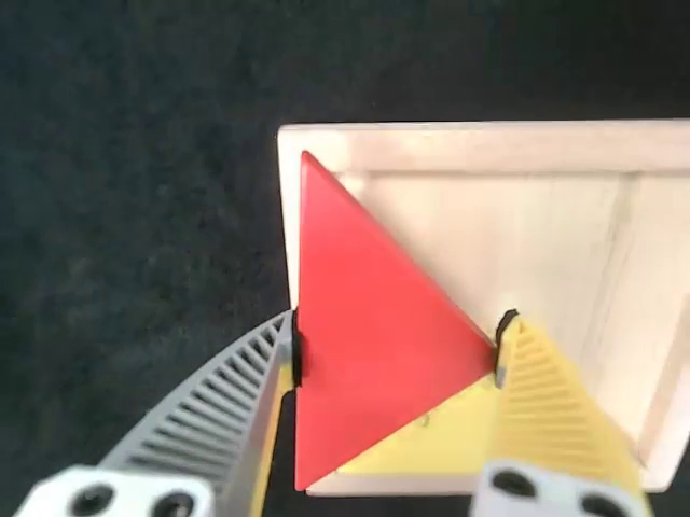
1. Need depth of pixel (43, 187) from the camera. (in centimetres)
About 12.7 cm
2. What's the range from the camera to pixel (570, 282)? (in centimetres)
About 13.6 cm
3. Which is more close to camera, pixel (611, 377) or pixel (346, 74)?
Pixel (346, 74)
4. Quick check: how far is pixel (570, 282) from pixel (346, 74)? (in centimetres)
About 8.3 cm
